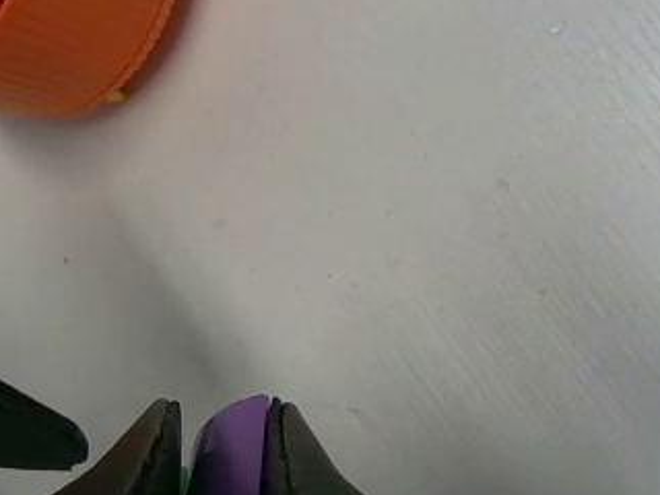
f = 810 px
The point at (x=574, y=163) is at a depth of 0.28 m.
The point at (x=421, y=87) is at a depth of 0.31 m.
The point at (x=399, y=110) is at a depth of 0.31 m.
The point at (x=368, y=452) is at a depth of 0.31 m.
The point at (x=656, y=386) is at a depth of 0.26 m.
